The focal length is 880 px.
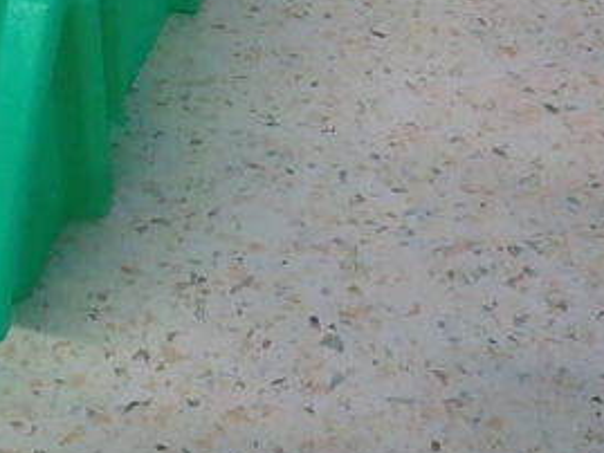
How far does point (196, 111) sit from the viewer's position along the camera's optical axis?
25.1cm

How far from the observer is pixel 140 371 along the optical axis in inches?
7.63

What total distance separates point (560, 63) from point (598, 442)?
0.424 feet

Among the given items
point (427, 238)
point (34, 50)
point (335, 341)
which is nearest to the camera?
point (34, 50)

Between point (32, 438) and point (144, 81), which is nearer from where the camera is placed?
point (32, 438)

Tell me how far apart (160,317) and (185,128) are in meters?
0.064

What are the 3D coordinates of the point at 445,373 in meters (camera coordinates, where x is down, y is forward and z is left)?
(0.033, 0.200, -0.032)

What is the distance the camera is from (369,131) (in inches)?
9.86

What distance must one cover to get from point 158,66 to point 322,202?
7.1 centimetres

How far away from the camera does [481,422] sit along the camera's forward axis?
0.634ft

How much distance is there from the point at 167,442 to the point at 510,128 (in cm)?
13.5

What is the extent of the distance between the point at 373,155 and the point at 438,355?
0.065 meters

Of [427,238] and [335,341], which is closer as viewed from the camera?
[335,341]

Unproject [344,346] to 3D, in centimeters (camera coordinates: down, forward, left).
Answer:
(2.7, 20.3, -0.9)

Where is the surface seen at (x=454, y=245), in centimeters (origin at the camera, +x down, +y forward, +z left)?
(0.5, 22.5, -3.8)

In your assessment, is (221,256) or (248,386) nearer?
(248,386)

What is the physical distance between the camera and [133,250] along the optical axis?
216 mm

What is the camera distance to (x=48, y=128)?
0.167m

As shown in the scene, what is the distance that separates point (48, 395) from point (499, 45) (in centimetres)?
17.6

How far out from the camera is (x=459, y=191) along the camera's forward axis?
238 mm

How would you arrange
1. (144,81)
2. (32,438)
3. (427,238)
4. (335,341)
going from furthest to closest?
(144,81) > (427,238) > (335,341) > (32,438)

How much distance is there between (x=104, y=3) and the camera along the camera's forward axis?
177mm

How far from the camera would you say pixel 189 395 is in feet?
0.627
